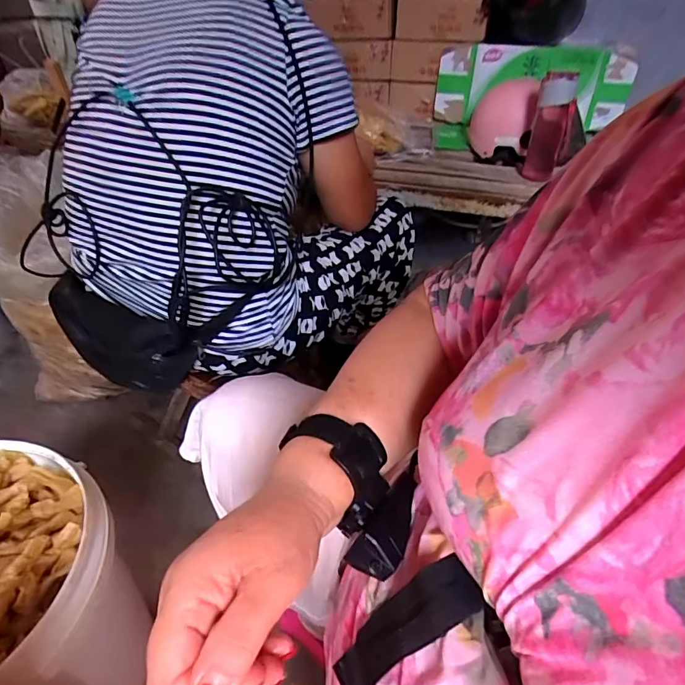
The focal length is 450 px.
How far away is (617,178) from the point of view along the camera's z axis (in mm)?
219

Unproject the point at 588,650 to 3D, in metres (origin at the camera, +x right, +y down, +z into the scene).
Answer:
(0.087, 0.109, 0.161)

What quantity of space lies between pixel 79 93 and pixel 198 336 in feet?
1.09

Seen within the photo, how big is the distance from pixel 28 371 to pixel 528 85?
1.42 metres

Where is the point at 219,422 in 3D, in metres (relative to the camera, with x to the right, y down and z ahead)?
(-0.123, 0.080, 0.454)

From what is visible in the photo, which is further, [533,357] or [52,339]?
[52,339]

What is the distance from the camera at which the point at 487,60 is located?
1.40 meters

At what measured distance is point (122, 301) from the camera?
0.65 metres

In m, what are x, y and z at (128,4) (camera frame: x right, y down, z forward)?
(-0.259, -0.409, 0.549)

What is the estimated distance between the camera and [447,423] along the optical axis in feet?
0.78

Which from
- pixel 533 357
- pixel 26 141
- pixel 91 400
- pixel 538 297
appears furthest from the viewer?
pixel 26 141

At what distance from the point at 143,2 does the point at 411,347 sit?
1.723ft

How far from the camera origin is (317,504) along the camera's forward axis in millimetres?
259

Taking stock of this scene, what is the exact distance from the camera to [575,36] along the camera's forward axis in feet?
4.66

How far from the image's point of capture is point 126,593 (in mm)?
695

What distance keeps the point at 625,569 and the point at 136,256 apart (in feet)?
1.97

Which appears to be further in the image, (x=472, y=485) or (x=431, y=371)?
(x=431, y=371)

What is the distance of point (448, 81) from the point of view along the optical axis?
1.45 m

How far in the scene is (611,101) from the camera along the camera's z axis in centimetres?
136.5

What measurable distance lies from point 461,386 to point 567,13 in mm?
1634

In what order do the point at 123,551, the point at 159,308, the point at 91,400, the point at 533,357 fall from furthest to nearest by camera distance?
the point at 91,400 > the point at 123,551 > the point at 159,308 > the point at 533,357

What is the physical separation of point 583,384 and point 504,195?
0.98 m

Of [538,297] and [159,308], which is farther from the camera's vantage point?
[159,308]
